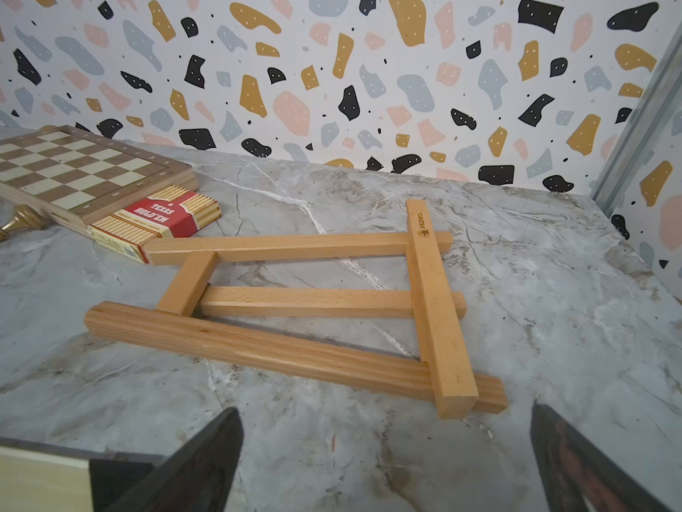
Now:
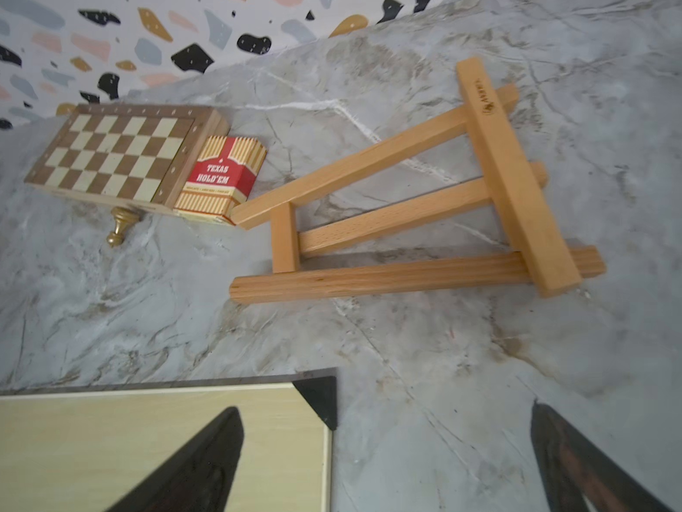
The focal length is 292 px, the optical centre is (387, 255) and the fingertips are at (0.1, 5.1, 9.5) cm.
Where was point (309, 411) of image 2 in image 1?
[86, 511]
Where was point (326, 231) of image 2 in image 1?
[239, 291]
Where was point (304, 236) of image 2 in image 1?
[213, 289]
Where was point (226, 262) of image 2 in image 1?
[109, 294]
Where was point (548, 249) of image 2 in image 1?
[450, 354]
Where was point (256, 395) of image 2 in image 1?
[23, 469]
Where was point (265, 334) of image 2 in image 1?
[98, 387]
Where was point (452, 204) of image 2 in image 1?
[375, 304]
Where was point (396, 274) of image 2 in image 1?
[292, 349]
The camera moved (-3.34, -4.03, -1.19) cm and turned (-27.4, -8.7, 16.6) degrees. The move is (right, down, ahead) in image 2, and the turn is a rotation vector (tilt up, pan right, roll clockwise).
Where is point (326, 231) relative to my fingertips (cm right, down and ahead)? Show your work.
Match in image 1: (239, 291)
Lens distortion: small, but non-square pixels can throw off triangulation
Estimated depth: about 25.9 cm
Right of the camera: about -5.5 cm
Down from the camera: about -2.0 cm
From the fingertips = (right, down, depth) - fingertips = (-5.5, -2.0, 25.9) - (0.1, 5.1, 9.5) = (-5.6, -7.1, 16.4) cm
Is that point where the fingertips would close? no
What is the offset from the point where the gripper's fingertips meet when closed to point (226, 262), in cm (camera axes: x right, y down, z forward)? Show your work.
Match in image 1: (109, 294)
Lens distortion: small
With the camera's turn undone = (109, 294) rotated by (27.4, 8.7, -16.6) degrees = (185, 221)
Shift in x = 185 - 226 = -41 px
Pixels from centre = 185 - 387 = -202 px
Depth = (focal length * move right - pixels from centre * move ahead) / shift = (292 * (-3.34) - (-202) * (-1.19)) / (-41) = (-975.28 - 240.38) / (-41) = -1215.66 / (-41) = 29.7 cm
Right of the camera = (x - centre x) * depth / focal length = (226 - 387) * 29.7 / 292 = -16.4 cm
Down from the camera = (y - centre y) * depth / focal length = (262 - 255) * 29.7 / 292 = 0.7 cm
From the fingertips = (right, down, depth) - fingertips = (-16.4, 0.7, 29.7) - (0.1, 5.1, 9.5) = (-16.5, -4.4, 20.2) cm
Is that point where the fingertips would close? no
